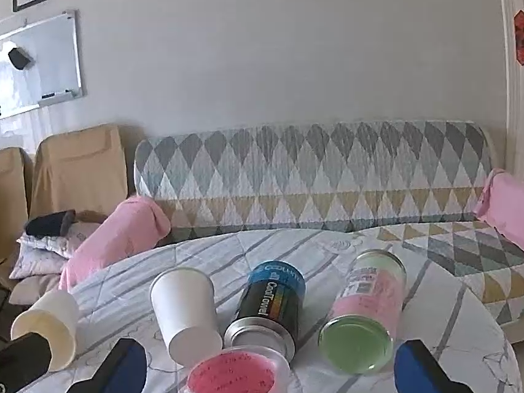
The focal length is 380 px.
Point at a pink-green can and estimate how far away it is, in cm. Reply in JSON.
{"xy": [359, 334], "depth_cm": 29.8}
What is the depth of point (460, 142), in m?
1.449
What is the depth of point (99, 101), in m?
1.487
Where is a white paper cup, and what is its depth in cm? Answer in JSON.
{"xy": [181, 295], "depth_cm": 35.1}
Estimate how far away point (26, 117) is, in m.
1.490
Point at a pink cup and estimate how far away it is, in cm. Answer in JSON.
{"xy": [239, 389], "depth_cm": 23.6}
